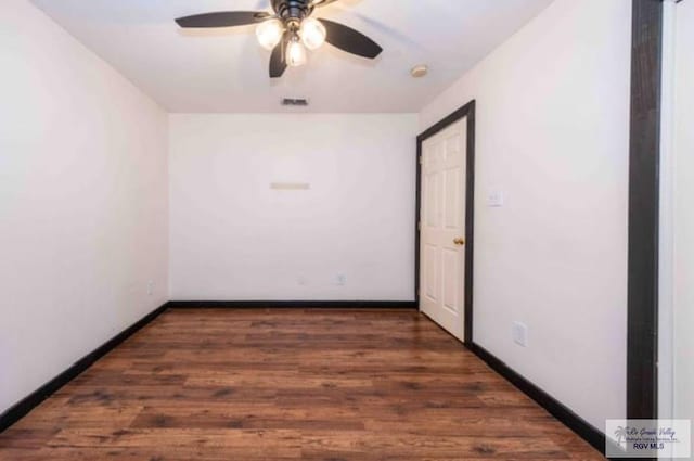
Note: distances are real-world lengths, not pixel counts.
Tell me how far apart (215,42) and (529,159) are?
7.25 ft

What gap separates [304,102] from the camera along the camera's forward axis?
3201 mm

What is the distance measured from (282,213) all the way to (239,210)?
19.7 inches

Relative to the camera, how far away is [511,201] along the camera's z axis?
2.09 metres

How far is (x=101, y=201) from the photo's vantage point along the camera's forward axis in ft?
7.79

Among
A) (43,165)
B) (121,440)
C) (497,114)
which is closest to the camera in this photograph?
(121,440)

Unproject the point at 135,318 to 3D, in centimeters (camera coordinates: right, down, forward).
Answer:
(-197, 82, 289)

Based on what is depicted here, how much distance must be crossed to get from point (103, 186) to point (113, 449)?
184 centimetres

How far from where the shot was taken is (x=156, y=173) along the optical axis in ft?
10.8

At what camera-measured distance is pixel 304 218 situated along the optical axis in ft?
12.0

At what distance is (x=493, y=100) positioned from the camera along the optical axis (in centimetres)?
227

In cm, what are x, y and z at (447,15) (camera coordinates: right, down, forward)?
(60, -129, 187)

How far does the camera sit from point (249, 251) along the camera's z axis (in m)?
3.64

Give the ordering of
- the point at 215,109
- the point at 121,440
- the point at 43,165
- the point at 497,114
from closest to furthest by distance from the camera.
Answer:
the point at 121,440
the point at 43,165
the point at 497,114
the point at 215,109

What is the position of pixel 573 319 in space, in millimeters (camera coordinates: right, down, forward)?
(1185, 466, 1630)

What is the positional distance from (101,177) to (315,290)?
2266 mm

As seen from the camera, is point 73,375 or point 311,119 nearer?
point 73,375

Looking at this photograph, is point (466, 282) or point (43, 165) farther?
point (466, 282)

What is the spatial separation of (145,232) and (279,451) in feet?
8.27

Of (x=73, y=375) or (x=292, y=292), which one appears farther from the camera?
(x=292, y=292)

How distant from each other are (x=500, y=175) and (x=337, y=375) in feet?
5.94

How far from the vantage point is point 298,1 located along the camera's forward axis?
143cm

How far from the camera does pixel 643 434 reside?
1.28 metres
